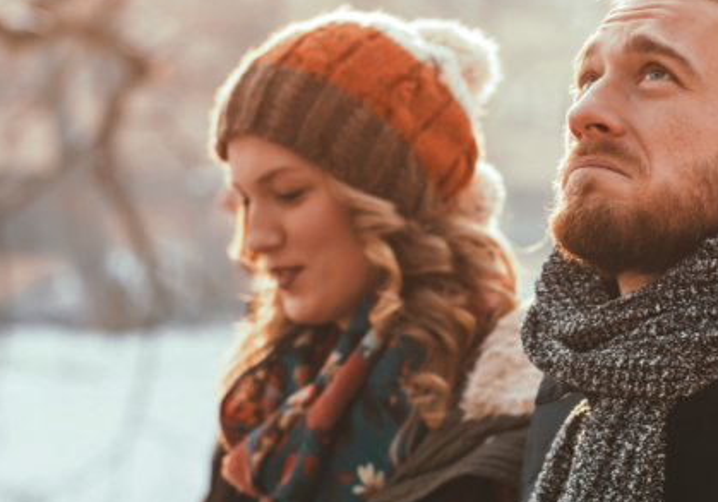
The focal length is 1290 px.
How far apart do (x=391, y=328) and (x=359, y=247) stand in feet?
0.56

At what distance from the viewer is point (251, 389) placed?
250cm

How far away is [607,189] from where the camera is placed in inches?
59.8

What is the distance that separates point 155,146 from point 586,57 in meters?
15.6

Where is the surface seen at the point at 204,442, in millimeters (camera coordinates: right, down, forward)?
(-1948, 2440, 16443)

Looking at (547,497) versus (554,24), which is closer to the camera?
(547,497)

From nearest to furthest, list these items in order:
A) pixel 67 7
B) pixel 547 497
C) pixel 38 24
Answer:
pixel 547 497 → pixel 38 24 → pixel 67 7

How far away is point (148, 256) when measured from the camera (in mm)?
8020

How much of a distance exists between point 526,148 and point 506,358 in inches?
529

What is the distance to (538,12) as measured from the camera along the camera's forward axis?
54.4 ft

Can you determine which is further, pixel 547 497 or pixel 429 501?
pixel 429 501

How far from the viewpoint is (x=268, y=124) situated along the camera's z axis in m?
2.32

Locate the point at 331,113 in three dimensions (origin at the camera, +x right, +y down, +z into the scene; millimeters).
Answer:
(-45, -238, 2299)

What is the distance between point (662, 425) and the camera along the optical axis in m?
1.43

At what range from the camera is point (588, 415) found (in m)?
1.58

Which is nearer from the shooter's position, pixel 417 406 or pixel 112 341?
pixel 417 406

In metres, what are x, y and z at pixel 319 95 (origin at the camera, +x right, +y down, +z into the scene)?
(-0.07, -0.27, 2.30)

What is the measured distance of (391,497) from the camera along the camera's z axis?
6.63ft

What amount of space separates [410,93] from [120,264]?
1588cm

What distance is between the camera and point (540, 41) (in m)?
16.3

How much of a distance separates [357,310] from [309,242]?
154 mm

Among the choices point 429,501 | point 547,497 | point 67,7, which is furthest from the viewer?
point 67,7

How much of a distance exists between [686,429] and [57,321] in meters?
16.7
